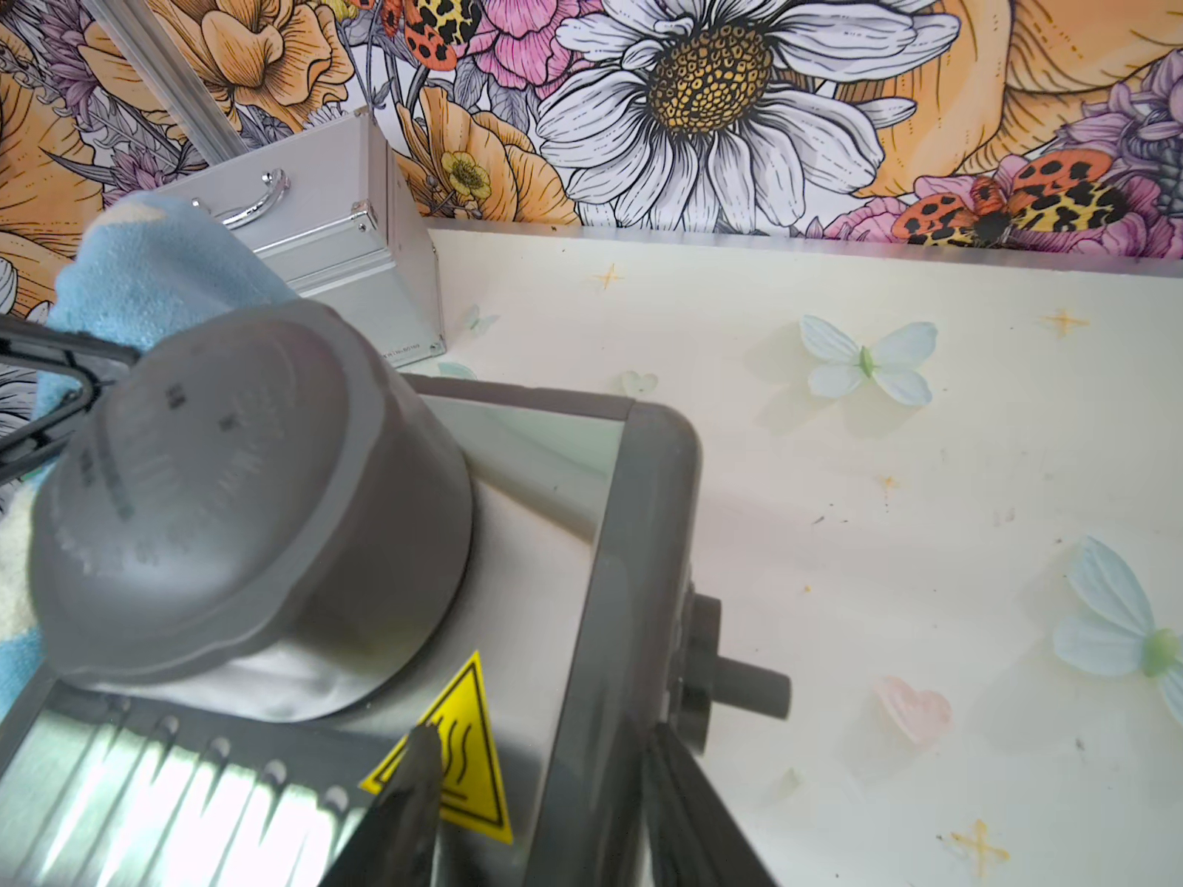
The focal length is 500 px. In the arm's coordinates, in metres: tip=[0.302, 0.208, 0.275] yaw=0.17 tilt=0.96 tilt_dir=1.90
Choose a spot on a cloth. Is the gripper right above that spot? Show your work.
Cloth: pixel (160, 272)
Spot straight below the gripper: (547, 747)
Error right in the image ≈ -0.119 m
Error up in the image ≈ 0.121 m
Image right, in the arm's axes = (cos(yaw), sin(yaw)) = (cos(0.17), sin(0.17)) = (0.986, 0.169)
Image up, in the arm's axes = (-sin(yaw), cos(yaw)) = (-0.169, 0.986)
Move = error right × image right + error up × image up = -0.119 × (0.986, 0.169) + 0.121 × (-0.169, 0.986) = (-0.138, 0.099) m
Goal = tip + move = (0.302, 0.208) + (-0.138, 0.099) = (0.164, 0.307) m
Length of the move = √((-0.138)² + 0.099²) = 0.170 m
Lined up (within 0.02 m)? 0.170 ≥ 0.02, so no
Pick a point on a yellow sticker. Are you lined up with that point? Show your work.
Yellow sticker: pixel (475, 802)
Spot straight below the gripper: (547, 747)
Error right in the image ≈ -0.013 m
Error up in the image ≈ -0.008 m
Image right, in the arm's axes = (cos(yaw), sin(yaw)) = (cos(0.17), sin(0.17)) = (0.986, 0.169)
Image up, in the arm's axes = (-sin(yaw), cos(yaw)) = (-0.169, 0.986)
Move = error right × image right + error up × image up = -0.013 × (0.986, 0.169) + (-0.008) × (-0.169, 0.986) = (-0.011, -0.010) m
Goal = tip + move = (0.302, 0.208) + (-0.011, -0.010) = (0.291, 0.198) m
Length of the move = √((-0.011)² + (-0.010)²) = 0.015 m
Lined up (within 0.02 m)? 0.015 < 0.02, so yes
